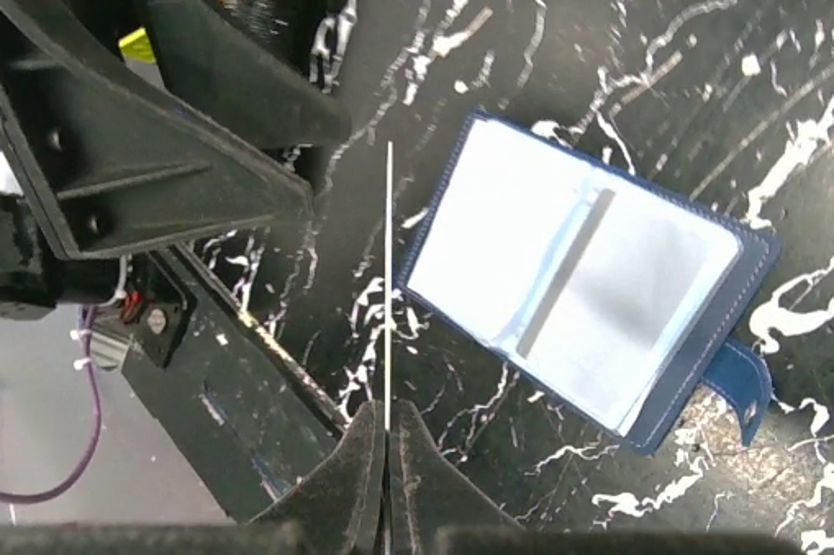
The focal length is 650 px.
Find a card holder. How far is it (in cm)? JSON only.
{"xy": [585, 274], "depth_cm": 28.3}
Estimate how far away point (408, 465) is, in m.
0.102
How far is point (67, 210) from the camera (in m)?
0.204
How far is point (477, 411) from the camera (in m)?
0.334
